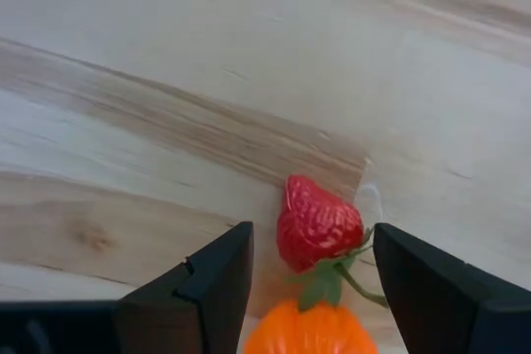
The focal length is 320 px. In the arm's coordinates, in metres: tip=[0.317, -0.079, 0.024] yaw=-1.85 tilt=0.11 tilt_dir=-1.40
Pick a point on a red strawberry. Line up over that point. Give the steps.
Red strawberry: pixel (315, 223)
Where the gripper would land: (313, 231)
Error right in the image ≈ 0.000 m
Error up in the image ≈ 0.002 m
Image right, in the arm's axes = (cos(yaw), sin(yaw)) = (cos(-1.85), sin(-1.85)) = (-0.276, -0.961)
Image up, in the arm's axes = (-sin(yaw), cos(yaw)) = (0.961, -0.276)
Move = error right * image right + error up * image up = 0.000 * (-0.276, -0.961) + 0.002 * (0.961, -0.276) = (0.002, -0.001) m
Goal = tip + move = (0.317, -0.079) + (0.002, -0.001) = (0.319, -0.080) m
Distance to move = sqrt(0.002^2 + (-0.001)^2) = 0.002 m
Lined up before the move (within 0.02 m)? 0.002 < 0.02, so yes
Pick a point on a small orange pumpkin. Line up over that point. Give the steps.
Small orange pumpkin: pixel (307, 333)
Where the gripper would land: (313, 231)
Error right in the image ≈ -0.004 m
Error up in the image ≈ -0.032 m
Image right, in the arm's axes = (cos(yaw), sin(yaw)) = (cos(-1.85), sin(-1.85)) = (-0.276, -0.961)
Image up, in the arm's axes = (-sin(yaw), cos(yaw)) = (0.961, -0.276)
Move = error right * image right + error up * image up = -0.004 * (-0.276, -0.961) + (-0.032) * (0.961, -0.276) = (-0.030, 0.013) m
Goal = tip + move = (0.317, -0.079) + (-0.030, 0.013) = (0.287, -0.066) m
Distance to move = sqrt((-0.030)^2 + 0.013^2) = 0.033 m
Lined up before the move (within 0.02 m)? 0.033 >= 0.02, so no
